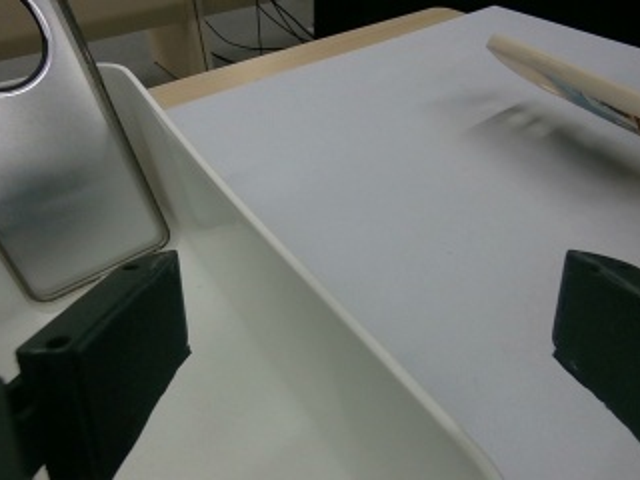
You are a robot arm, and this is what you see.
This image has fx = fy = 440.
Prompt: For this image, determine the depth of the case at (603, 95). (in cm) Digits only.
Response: 26.9

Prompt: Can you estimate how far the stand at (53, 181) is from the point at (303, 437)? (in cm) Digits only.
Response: 17.6

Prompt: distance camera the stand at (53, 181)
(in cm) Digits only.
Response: 22.4

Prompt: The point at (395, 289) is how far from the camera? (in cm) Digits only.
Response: 24.4

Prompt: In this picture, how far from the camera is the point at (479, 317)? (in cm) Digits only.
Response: 22.9

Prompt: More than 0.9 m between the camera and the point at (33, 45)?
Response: yep

